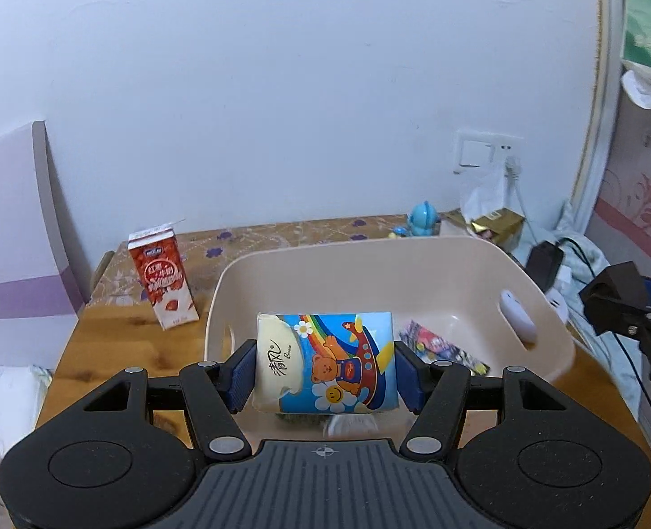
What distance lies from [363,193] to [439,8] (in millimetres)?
380

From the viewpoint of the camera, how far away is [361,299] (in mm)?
379

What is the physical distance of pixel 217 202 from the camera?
57.8 centimetres

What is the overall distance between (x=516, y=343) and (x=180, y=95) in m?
0.58

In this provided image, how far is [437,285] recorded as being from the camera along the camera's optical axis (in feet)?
1.25

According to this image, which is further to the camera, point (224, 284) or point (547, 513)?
point (224, 284)

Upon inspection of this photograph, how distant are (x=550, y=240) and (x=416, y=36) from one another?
1.628ft

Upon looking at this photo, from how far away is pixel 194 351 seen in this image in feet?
1.21

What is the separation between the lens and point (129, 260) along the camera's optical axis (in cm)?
52.9

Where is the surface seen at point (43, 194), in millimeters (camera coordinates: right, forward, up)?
(-512, 437, 130)

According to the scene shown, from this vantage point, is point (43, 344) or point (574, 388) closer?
point (574, 388)

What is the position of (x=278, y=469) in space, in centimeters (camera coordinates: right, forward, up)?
(-0.9, 5.4, -3.8)

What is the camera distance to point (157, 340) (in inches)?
15.03

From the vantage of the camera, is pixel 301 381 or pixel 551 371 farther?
pixel 551 371

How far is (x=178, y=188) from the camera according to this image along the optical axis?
54.9 cm

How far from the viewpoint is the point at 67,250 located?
0.56 m

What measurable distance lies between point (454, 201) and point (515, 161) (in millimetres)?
162

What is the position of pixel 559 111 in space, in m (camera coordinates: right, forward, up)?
(0.516, 0.550, 0.340)

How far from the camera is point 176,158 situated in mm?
518

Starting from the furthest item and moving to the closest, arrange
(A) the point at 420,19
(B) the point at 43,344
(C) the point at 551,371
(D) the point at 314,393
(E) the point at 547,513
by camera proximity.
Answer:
1. (B) the point at 43,344
2. (A) the point at 420,19
3. (C) the point at 551,371
4. (D) the point at 314,393
5. (E) the point at 547,513

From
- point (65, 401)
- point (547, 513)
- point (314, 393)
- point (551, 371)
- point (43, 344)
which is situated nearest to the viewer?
point (547, 513)

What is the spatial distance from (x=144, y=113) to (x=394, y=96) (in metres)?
0.42

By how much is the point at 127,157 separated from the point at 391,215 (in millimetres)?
509
